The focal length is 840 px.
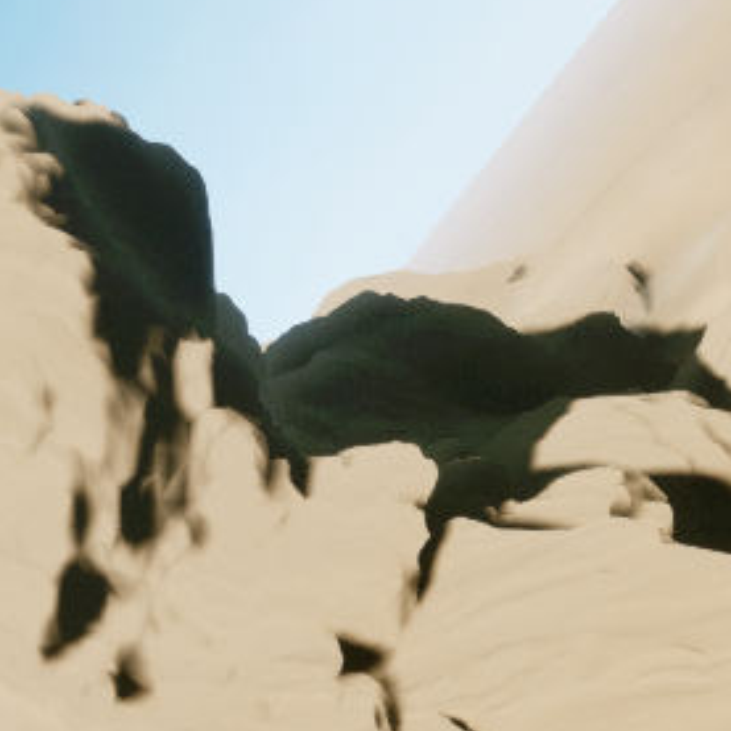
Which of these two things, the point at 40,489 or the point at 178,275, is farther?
the point at 178,275

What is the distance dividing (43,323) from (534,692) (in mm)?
15408

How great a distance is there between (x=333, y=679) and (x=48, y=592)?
7903 millimetres

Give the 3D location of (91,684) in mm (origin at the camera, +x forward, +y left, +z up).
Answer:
(20841, 7353, -8552)

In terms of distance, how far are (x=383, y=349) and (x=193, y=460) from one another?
103ft

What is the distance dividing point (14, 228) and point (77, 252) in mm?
2415

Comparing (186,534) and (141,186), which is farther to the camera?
(141,186)

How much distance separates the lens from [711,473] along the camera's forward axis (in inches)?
1192

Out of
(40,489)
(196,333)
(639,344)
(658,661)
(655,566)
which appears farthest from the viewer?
(639,344)

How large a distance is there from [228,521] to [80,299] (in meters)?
7.38

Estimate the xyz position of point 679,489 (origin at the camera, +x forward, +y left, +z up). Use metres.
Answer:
(29.55, -9.89, -4.26)

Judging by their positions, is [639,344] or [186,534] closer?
[186,534]

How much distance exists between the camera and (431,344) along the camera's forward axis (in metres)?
54.2

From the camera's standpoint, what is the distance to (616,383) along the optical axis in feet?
221

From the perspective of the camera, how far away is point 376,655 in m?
21.8

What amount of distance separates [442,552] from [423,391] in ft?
86.5

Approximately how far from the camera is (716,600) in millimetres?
18520

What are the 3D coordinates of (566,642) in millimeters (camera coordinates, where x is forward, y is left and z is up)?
(19224, -4355, -6242)

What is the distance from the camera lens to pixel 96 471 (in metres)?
21.9

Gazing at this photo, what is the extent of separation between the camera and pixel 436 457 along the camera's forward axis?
30505mm

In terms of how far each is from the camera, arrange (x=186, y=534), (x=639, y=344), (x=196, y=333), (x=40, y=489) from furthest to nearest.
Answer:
(x=639, y=344) → (x=196, y=333) → (x=186, y=534) → (x=40, y=489)

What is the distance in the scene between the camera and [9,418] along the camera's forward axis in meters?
21.6

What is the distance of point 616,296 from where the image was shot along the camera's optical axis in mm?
86925
